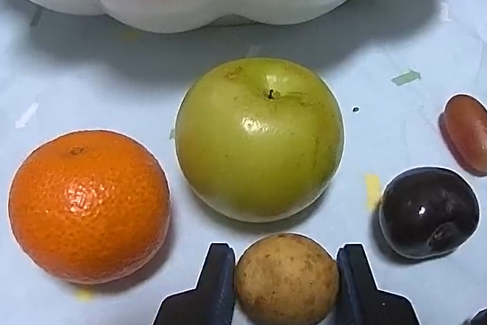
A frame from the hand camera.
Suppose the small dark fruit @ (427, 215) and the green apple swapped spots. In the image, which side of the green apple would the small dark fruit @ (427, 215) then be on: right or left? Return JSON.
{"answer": "left"}
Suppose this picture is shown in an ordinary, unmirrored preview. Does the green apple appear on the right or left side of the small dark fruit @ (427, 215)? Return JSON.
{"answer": "left"}
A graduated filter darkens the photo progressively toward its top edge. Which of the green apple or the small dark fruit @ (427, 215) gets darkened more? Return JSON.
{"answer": "the green apple"}
